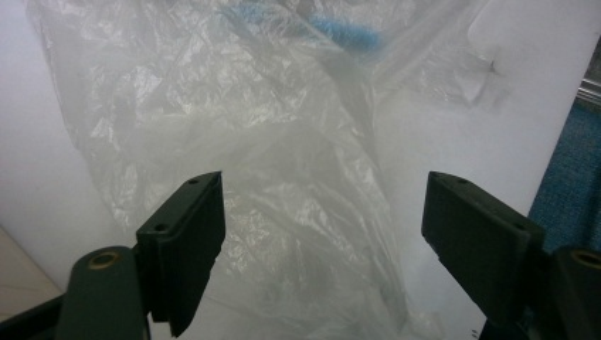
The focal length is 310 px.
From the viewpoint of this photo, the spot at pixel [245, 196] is 160 mm away.
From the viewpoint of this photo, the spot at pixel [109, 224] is 158 mm away.
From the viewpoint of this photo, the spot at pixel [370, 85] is 186 mm away.
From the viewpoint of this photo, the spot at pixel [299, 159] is 168 mm away.
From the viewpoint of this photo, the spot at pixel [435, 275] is 140 mm away.
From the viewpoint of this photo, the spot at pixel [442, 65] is 190 mm away.
